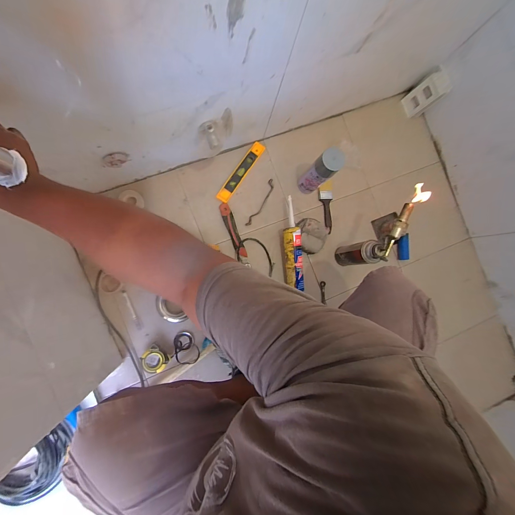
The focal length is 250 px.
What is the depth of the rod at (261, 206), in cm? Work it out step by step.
Endpoints: (273, 179), (248, 226)
Real size ≈ 16.9 cm
Size in the image = √((273 - 248)² + (226 - 179)²) = 53 px
Depth = focal length · real size / size in the image = 250 · 16.9 / 53 = 79.7 cm
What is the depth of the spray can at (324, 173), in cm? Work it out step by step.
Endpoints: (300, 191), (341, 149)
Real size ≈ 17.0 cm
Size in the image = √((341 - 300)² + (191 - 149)²) = 59 px
Depth = focal length · real size / size in the image = 250 · 17.0 / 59 = 72.0 cm
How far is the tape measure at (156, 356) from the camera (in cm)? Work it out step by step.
Endpoints: (164, 351), (144, 371)
Real size ≈ 8.0 cm
Size in the image = √((164 - 144)² + (371 - 351)²) = 28 px
Depth = focal length · real size / size in the image = 250 · 8.0 / 28 = 71.4 cm
